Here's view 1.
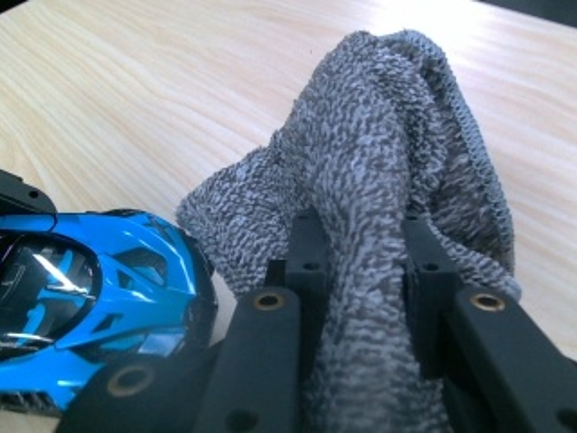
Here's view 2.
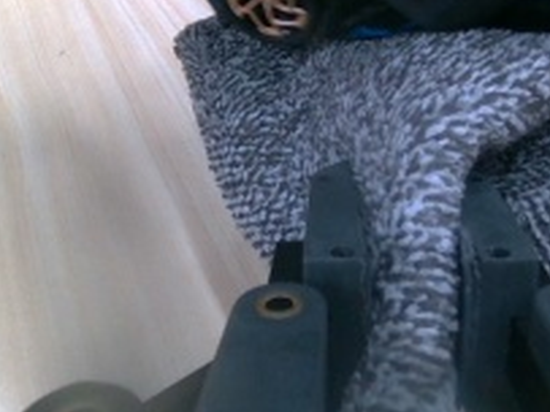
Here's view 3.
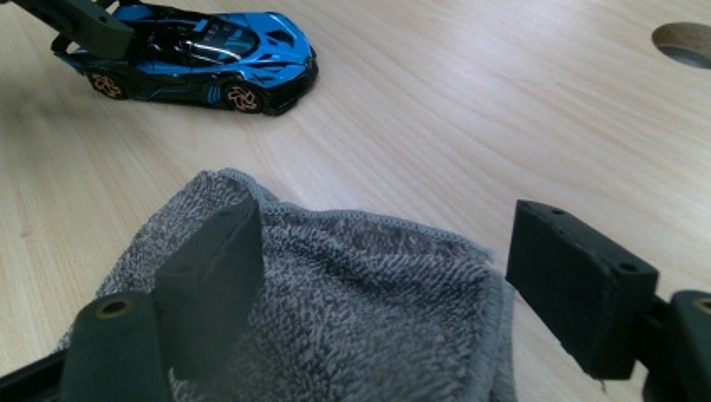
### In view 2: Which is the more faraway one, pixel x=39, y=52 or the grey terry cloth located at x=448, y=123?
pixel x=39, y=52

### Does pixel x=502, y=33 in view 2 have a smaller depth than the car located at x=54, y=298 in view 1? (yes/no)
Yes

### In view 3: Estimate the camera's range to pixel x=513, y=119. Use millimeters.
199

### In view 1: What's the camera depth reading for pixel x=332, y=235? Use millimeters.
90

